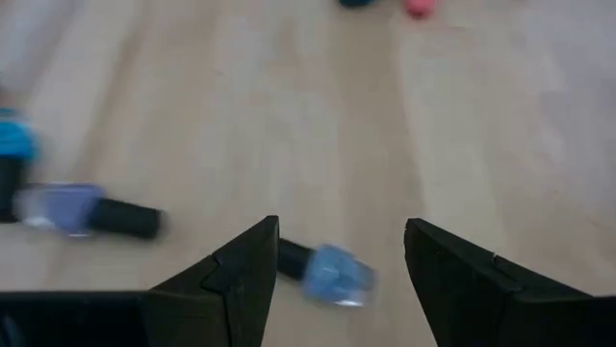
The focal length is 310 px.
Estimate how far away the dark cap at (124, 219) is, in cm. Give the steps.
Actual span ≈ 1.5 cm
Opposite edges: (122, 232), (127, 202)
Span in the image = √((127 - 122)² + (232 - 202)²) = 30 px
Depth = focal length × actual span / span in the image = 310 × 1.5 / 30 = 15.5 cm
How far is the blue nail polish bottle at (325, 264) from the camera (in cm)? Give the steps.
Actual span ≈ 2.5 cm
Opposite edges: (318, 299), (330, 244)
Span in the image = √((330 - 318)² + (299 - 244)²) = 56 px
Depth = focal length × actual span / span in the image = 310 × 2.5 / 56 = 13.8 cm
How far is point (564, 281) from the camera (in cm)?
16.9
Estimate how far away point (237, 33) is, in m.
0.228
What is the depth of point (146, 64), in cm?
20.5
